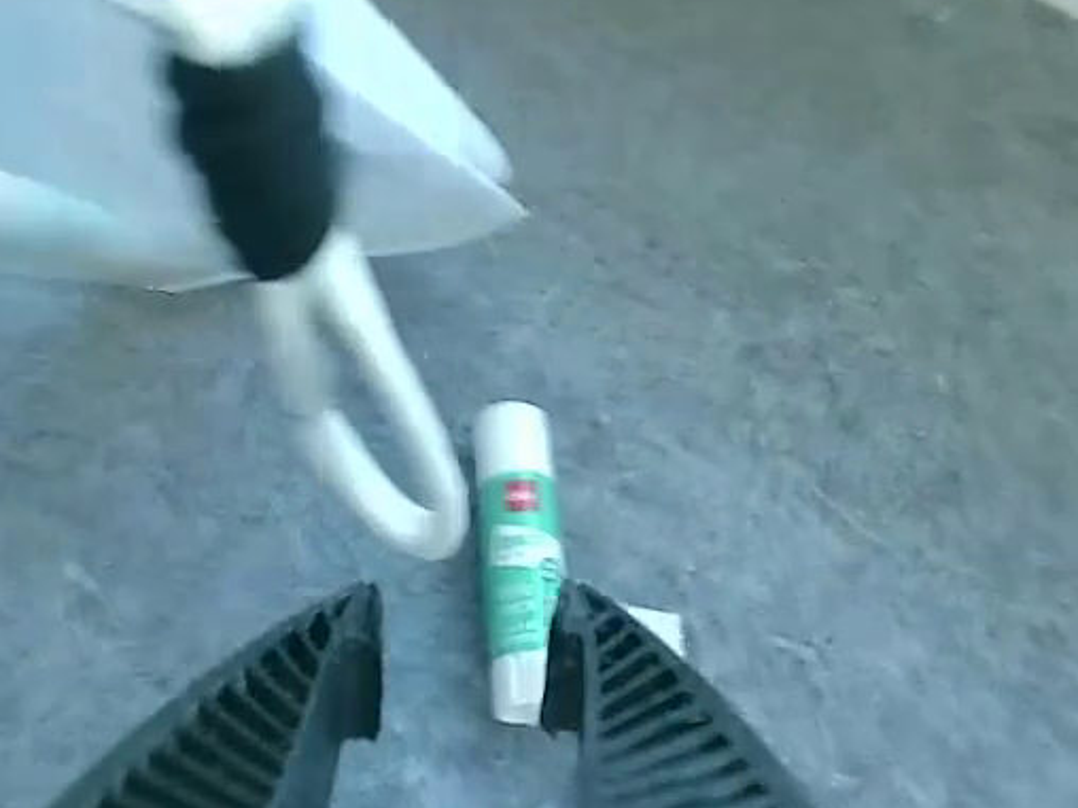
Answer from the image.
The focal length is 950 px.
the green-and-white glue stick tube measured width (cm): 2.1
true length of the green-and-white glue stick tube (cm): 8.4
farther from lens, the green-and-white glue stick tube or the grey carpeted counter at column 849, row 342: grey carpeted counter
